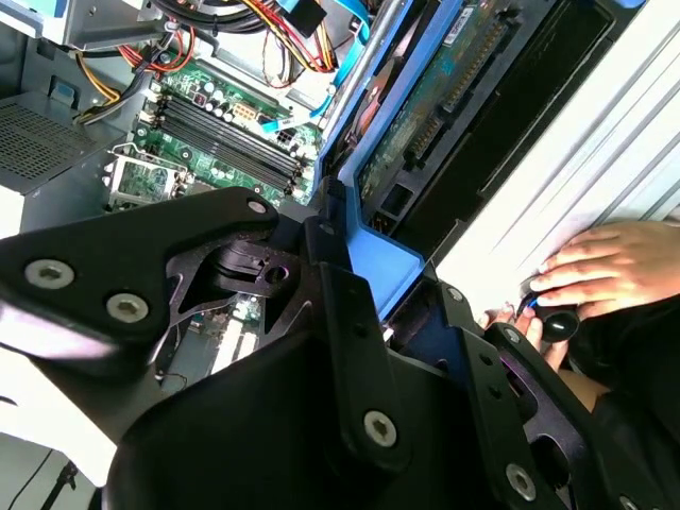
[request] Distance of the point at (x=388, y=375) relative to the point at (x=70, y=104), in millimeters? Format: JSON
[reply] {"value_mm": 433}
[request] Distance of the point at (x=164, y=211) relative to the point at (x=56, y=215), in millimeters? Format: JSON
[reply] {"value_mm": 306}
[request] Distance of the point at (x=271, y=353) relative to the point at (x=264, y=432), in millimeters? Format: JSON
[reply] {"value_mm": 17}
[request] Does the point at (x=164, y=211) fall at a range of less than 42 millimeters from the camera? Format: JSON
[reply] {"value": false}
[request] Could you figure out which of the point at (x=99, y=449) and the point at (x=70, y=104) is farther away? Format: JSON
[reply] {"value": "point at (x=70, y=104)"}
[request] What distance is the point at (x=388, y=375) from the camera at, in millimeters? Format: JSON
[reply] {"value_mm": 76}
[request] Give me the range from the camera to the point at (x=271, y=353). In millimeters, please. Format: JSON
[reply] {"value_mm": 78}
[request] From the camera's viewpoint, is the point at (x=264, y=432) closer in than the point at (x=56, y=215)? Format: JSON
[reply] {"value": true}
